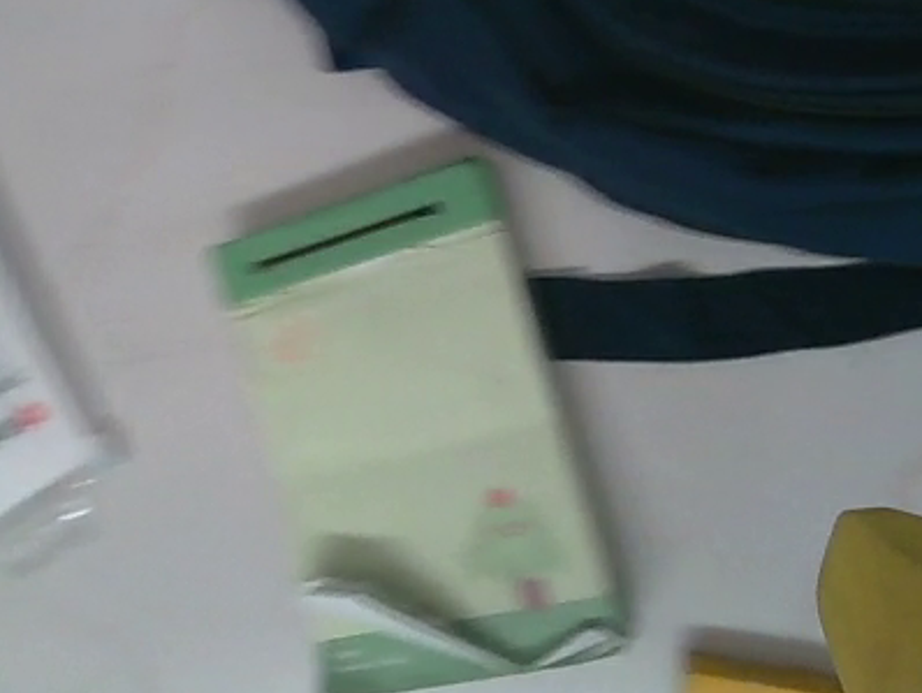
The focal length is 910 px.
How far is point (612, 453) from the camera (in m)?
0.27
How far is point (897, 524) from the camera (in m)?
0.08
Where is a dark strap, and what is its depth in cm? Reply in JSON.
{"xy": [774, 309], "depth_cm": 24.9}
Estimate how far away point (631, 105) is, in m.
0.19
